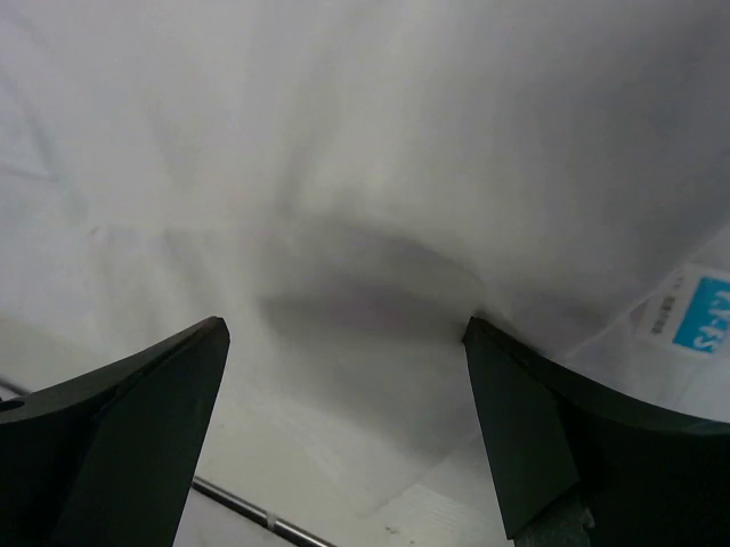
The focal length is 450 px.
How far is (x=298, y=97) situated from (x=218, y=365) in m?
0.088

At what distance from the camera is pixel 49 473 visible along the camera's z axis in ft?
0.216

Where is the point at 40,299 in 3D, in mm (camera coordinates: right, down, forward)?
(-195, 11, 265)

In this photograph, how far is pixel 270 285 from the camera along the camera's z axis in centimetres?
18.1

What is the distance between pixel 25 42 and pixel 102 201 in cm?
6.4

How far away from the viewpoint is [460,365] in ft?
0.533

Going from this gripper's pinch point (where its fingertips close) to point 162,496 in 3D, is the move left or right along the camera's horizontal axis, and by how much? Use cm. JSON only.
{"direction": "left", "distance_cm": 4.1}

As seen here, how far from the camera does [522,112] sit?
114 mm

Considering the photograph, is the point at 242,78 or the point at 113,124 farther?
the point at 113,124

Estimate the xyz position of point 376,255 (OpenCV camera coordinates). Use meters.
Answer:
(0.004, -0.008, 0.154)

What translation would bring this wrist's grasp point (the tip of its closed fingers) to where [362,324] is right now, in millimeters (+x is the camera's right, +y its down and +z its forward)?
(5, 0, 22)

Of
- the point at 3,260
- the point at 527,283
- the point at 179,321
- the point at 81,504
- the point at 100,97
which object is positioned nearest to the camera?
the point at 81,504

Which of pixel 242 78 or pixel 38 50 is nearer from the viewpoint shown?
pixel 242 78

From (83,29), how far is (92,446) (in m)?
0.152

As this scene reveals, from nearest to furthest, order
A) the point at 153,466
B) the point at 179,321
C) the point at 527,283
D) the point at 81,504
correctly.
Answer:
the point at 81,504
the point at 153,466
the point at 527,283
the point at 179,321

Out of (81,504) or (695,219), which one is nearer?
(81,504)

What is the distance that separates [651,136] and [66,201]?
0.767 ft

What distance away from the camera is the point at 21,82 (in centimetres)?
18.2

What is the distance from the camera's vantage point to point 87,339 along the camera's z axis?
0.264 m

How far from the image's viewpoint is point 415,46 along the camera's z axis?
0.383 feet

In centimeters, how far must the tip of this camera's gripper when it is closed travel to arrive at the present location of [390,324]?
2.3

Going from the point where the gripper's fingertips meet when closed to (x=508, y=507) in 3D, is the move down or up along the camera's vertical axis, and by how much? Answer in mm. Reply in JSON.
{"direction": "down", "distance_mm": 39}

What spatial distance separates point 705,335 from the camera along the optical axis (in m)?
0.123

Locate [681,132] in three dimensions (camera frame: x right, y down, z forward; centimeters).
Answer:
(7.4, -3.4, 10.3)

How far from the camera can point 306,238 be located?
0.533 ft

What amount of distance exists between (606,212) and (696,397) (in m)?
0.065

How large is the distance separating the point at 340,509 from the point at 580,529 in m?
0.193
